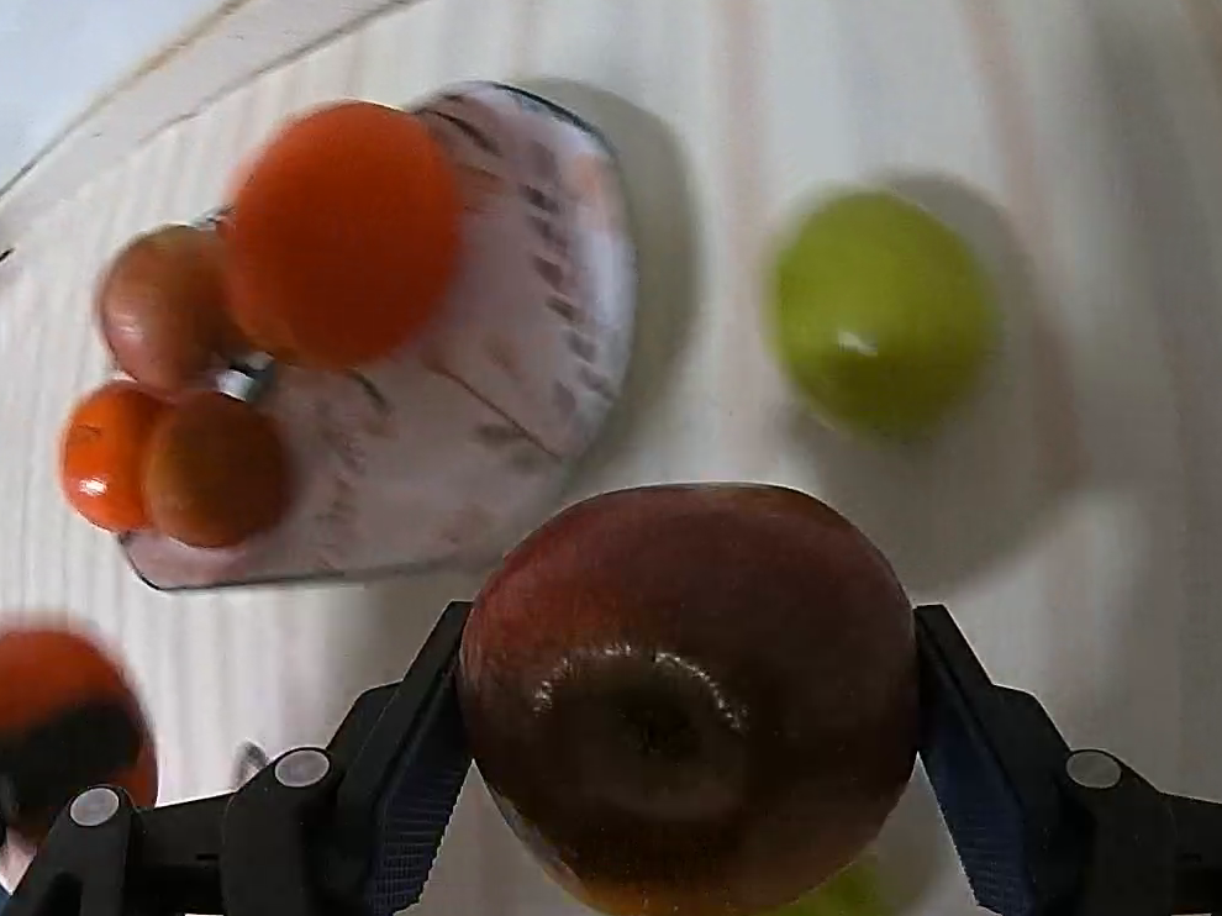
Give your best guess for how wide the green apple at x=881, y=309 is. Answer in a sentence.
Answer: The estimated width of the green apple at x=881, y=309 is 54 mm.
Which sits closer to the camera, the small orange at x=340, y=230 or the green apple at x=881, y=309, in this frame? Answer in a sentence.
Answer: Out of the small orange at x=340, y=230 and the green apple at x=881, y=309, closest to the camera is the green apple.
